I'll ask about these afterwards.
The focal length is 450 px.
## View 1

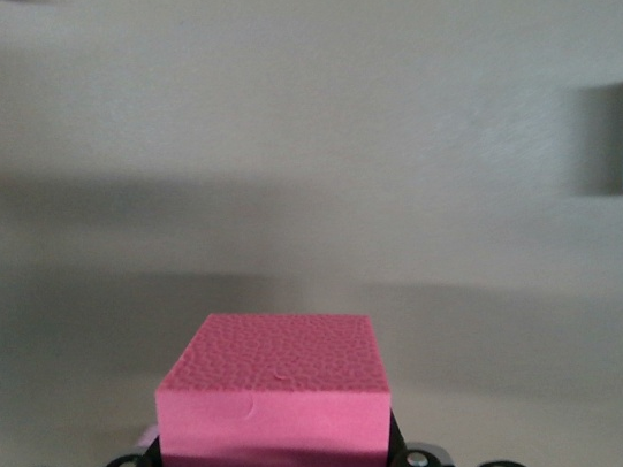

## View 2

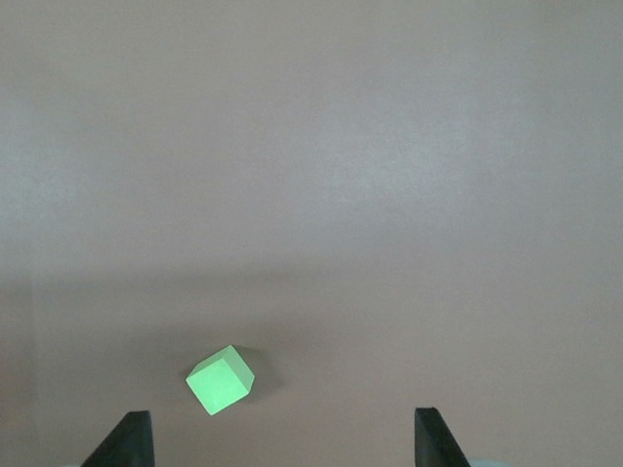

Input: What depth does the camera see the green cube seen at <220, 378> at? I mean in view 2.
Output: Looks like 56.7 cm.
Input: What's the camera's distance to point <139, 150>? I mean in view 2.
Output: Roughly 61.6 cm.
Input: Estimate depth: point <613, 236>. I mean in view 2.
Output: Close to 60.5 cm.
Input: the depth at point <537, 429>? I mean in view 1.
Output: About 27.4 cm from the camera.
